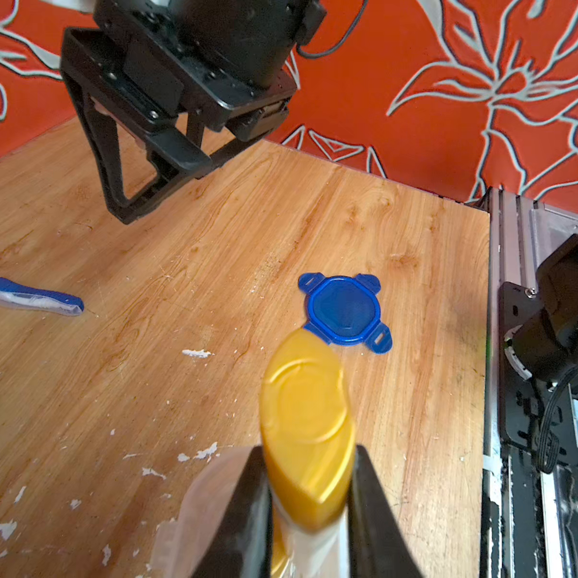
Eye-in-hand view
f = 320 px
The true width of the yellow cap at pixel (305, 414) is 2.3 centimeters.
